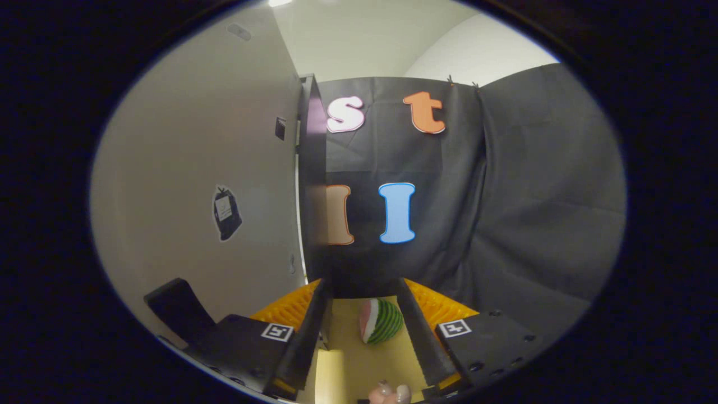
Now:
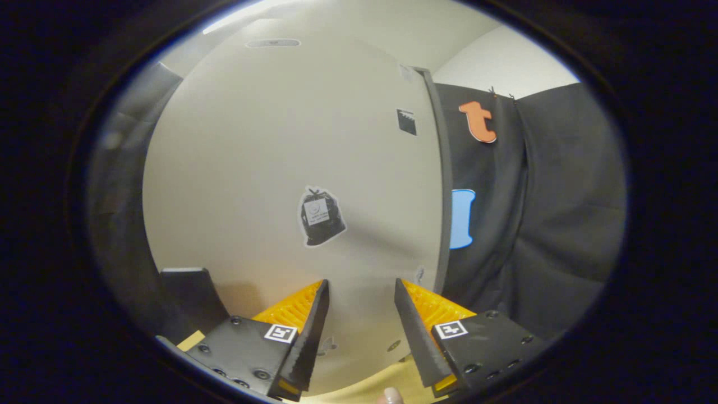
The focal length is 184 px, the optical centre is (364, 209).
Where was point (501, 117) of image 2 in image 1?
[456, 106]
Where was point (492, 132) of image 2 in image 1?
[440, 122]
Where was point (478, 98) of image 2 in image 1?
[428, 88]
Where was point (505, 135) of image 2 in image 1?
[457, 125]
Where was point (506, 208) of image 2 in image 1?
[455, 202]
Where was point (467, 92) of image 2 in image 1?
[417, 82]
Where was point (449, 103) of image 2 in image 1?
[393, 96]
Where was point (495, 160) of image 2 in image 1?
[442, 151]
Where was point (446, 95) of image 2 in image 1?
[392, 87]
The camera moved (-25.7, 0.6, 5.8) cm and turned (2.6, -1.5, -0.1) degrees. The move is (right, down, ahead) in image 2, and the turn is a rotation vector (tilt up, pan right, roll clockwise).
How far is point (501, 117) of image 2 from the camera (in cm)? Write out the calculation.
In image 1: (456, 106)
Lens distortion: too large to triangulate
Estimated depth ≈ 63.9 cm
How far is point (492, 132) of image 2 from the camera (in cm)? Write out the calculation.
In image 1: (440, 122)
Lens distortion: too large to triangulate
Estimated depth ≈ 66.9 cm
